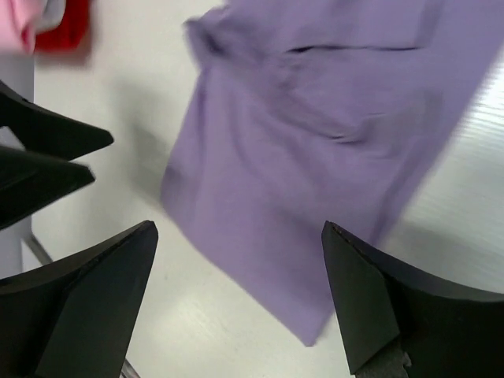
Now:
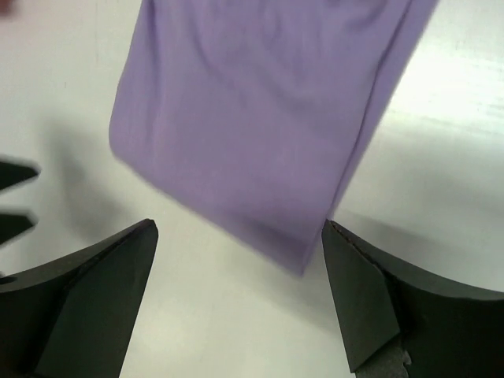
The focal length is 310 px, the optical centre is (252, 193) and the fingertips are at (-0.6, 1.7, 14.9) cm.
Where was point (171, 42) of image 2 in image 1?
[215, 130]
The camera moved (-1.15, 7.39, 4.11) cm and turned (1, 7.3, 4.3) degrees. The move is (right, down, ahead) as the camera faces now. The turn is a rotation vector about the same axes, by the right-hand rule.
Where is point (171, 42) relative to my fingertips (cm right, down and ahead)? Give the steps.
In image 1: (215, 130)
Lens distortion: small
Without the rotation = (215, 130) rotated by (-1, -7.3, -4.3) degrees = (170, 139)
Parallax in y = 139 - 42 = 97 px
Pixels from centre = 139 - 193 = -54 px
Depth = (focal length * move down - pixels from centre * move ahead) / parallax = (310 * 7.39 - (-54) * 4.11) / 97 = (2290.9 - (-221.94)) / 97 = 2512.84 / 97 = 25.9 cm
Right of the camera ~ -6.9 cm
Down from the camera ~ -12.8 cm
Offset = (right, down, depth) - fingertips = (-6.9, -12.8, 25.9) - (-0.6, 1.7, 14.9) = (-6.3, -14.5, 11.0) cm
Between the fingers? no
